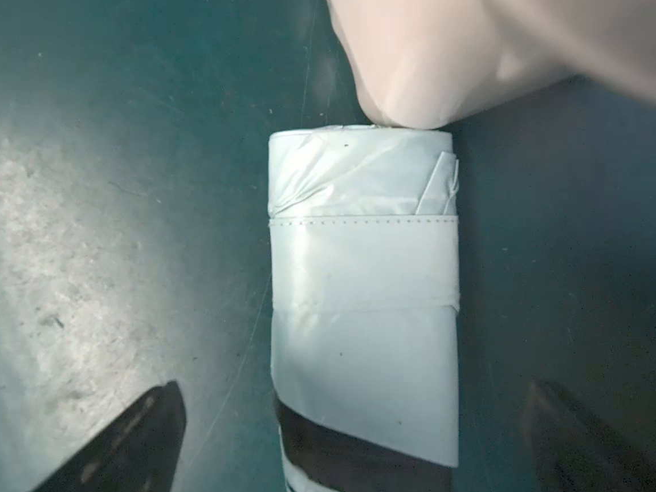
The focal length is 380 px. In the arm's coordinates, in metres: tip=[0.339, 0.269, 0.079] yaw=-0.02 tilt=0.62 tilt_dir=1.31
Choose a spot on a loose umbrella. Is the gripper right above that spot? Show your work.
Loose umbrella: at (363, 286)
Going straight down, the gripper lands at: (333, 373)
Error right in the picture ≈ 0.010 m
Error up in the picture ≈ 0.026 m
Picture right, in the arm's axes = (cos(yaw), sin(yaw)) = (cos(-0.02), sin(-0.02)) = (1.000, -0.020)
Picture up, in the arm's axes = (-sin(yaw), cos(yaw)) = (0.020, 1.000)
Move = error right · picture right + error up · picture up = 0.010 · (1.000, -0.020) + 0.026 · (0.020, 1.000) = (0.011, 0.026) m
Goal = tip + move = (0.339, 0.269) + (0.011, 0.026) = (0.350, 0.295) m
Distance to move = √(0.011² + 0.026²) = 0.028 m
Lined up (within 0.02 m)? 0.028 ≥ 0.02, so no
